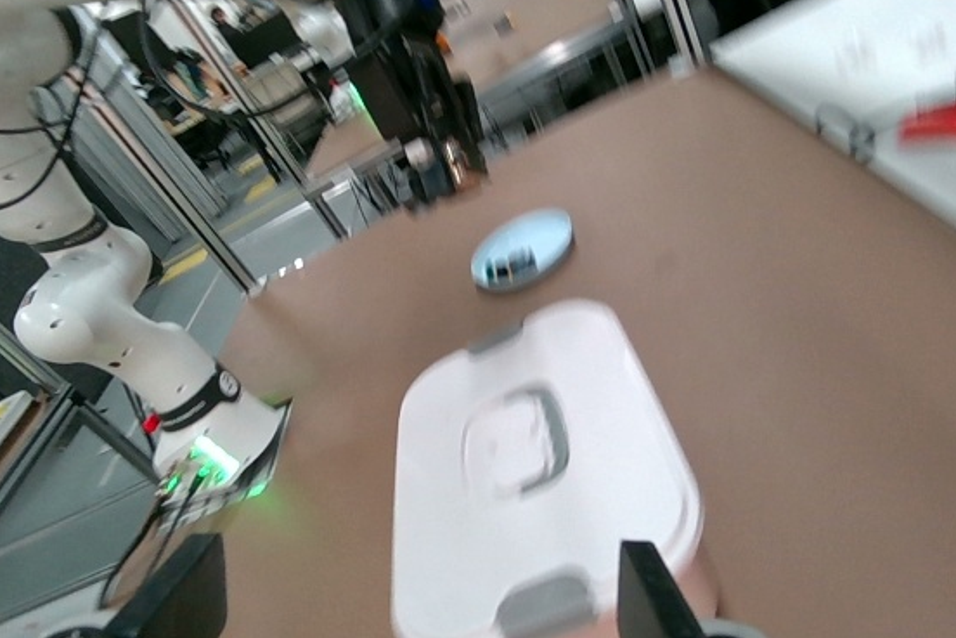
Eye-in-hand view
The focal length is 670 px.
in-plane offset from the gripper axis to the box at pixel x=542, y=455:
7.2cm right / 10.3cm down.
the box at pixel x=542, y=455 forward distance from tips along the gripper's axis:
37.5cm.
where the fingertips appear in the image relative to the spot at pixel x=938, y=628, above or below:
Above.
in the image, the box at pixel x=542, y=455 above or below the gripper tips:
Above.
